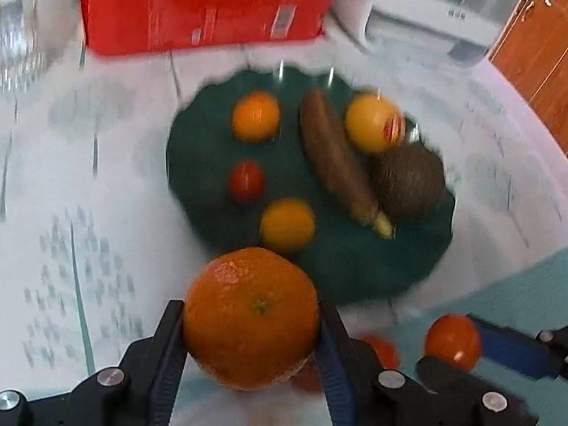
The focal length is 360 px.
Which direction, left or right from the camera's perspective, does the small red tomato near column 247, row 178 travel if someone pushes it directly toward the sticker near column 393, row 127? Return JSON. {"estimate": "right"}
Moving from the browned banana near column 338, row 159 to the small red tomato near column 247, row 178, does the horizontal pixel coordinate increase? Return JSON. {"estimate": "no"}
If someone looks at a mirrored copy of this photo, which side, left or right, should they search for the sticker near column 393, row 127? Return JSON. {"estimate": "left"}
